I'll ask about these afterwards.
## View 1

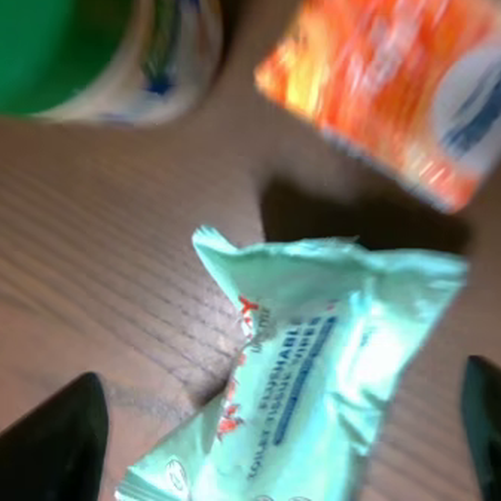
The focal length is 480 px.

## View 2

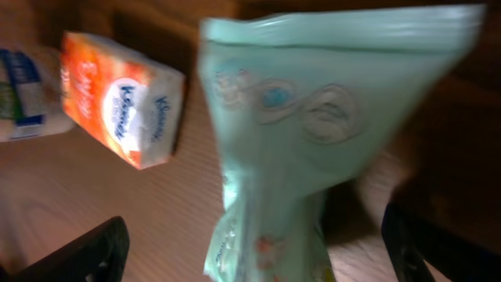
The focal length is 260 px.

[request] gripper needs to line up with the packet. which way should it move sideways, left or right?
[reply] left
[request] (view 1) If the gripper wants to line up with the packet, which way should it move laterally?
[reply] right
